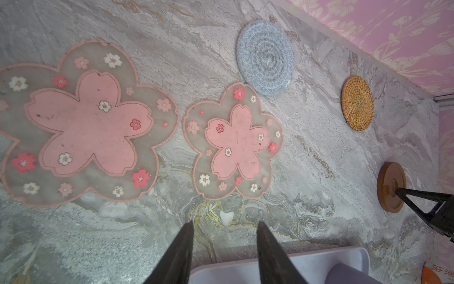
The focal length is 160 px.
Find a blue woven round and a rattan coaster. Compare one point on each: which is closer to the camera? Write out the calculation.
Blue woven round: pixel (265, 58), depth ≈ 23.8 cm
Rattan coaster: pixel (357, 94), depth ≈ 33.1 cm
Compare the depths: 23.8 < 33.1
Answer: blue woven round
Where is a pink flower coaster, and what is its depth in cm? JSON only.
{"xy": [235, 136], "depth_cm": 22.1}
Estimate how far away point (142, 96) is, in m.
0.176
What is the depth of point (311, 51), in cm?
28.8
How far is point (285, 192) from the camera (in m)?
0.253
